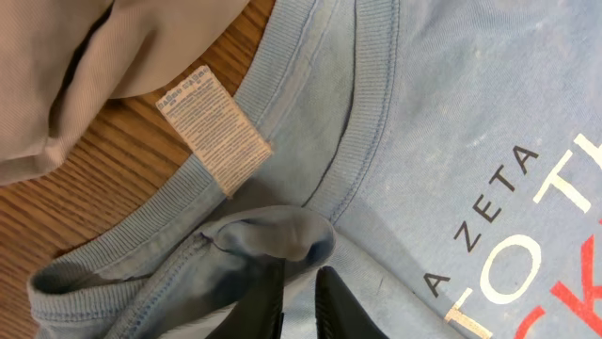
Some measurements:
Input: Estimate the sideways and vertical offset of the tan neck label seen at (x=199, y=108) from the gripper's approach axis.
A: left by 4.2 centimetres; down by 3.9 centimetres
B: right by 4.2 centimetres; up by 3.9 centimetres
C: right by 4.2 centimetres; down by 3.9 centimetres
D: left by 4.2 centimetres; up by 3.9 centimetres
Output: D
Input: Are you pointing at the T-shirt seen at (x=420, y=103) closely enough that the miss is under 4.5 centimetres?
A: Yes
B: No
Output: B
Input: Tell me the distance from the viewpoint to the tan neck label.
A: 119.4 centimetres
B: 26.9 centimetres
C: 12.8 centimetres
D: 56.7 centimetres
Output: C
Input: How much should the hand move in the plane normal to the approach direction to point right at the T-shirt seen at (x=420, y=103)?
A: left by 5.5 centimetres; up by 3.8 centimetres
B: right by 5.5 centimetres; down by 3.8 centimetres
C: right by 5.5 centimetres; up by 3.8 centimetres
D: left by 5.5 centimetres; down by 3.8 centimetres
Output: C
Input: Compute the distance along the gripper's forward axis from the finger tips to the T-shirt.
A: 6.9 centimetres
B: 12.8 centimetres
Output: A
